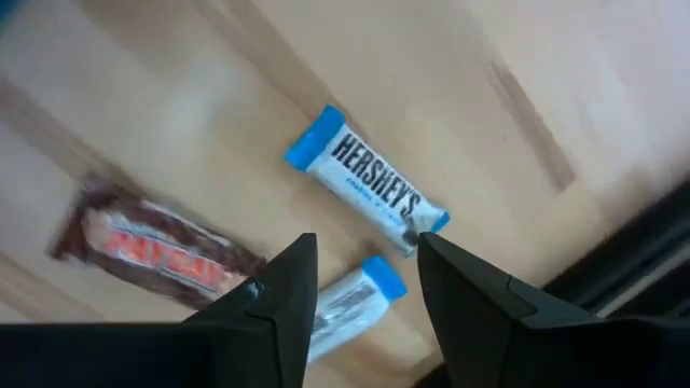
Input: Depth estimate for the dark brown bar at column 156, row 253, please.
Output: About 16.8 centimetres from the camera.
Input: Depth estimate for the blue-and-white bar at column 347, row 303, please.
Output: About 19.4 centimetres from the camera.
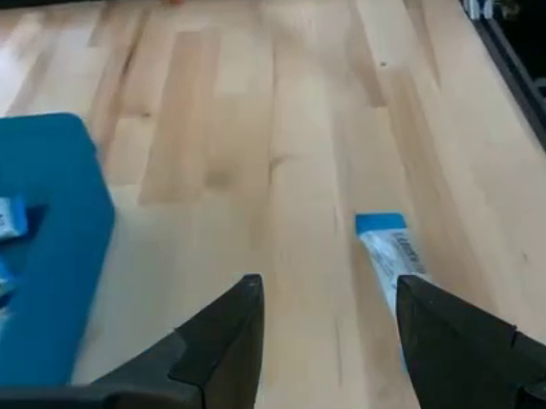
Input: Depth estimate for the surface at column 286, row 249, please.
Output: About 26.2 centimetres from the camera.
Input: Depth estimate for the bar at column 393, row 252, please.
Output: About 23.3 centimetres from the camera.
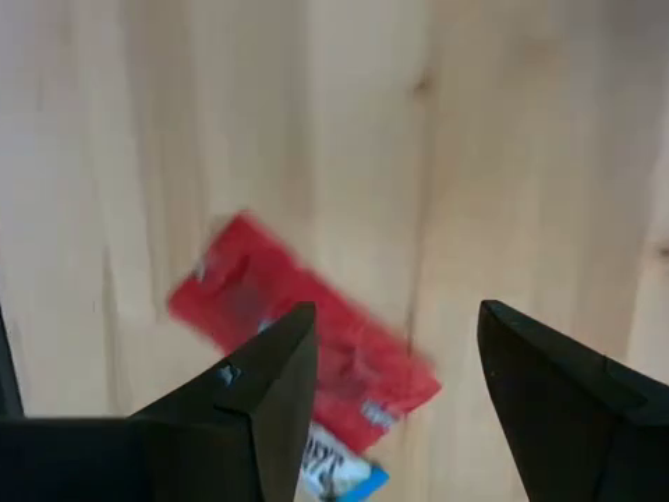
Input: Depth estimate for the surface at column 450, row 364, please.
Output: About 19.8 centimetres from the camera.
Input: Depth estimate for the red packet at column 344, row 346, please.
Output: About 19.7 centimetres from the camera.
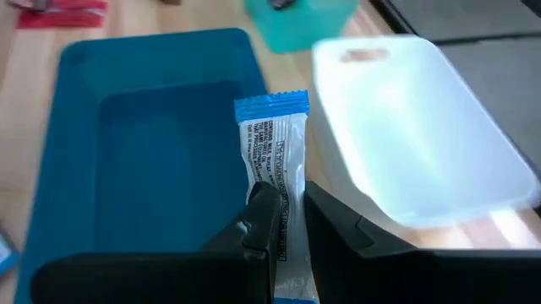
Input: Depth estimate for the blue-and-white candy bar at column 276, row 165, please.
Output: About 11.1 centimetres from the camera.
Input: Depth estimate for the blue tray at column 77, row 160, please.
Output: About 24.1 centimetres from the camera.
